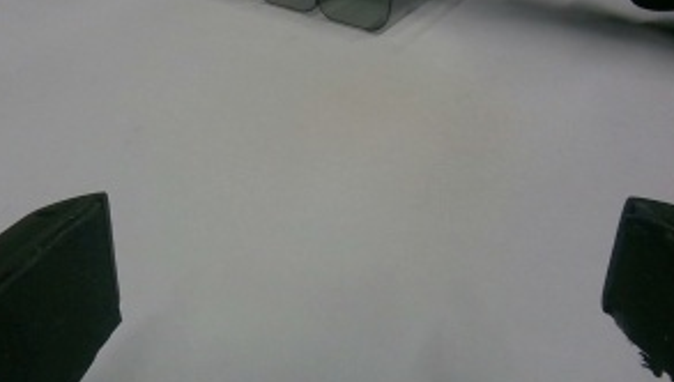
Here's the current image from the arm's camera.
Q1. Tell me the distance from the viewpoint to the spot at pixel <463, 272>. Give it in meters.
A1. ~0.201 meters.

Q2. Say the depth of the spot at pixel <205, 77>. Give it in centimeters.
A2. ~30.7 centimeters.

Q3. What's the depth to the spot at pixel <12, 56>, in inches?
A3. ~12.2 inches.

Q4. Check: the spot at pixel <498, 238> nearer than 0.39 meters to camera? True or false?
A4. True.

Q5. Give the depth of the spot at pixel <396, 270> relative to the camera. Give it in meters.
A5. ~0.199 meters.

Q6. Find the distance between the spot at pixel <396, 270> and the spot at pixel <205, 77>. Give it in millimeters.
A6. ~182 millimeters.

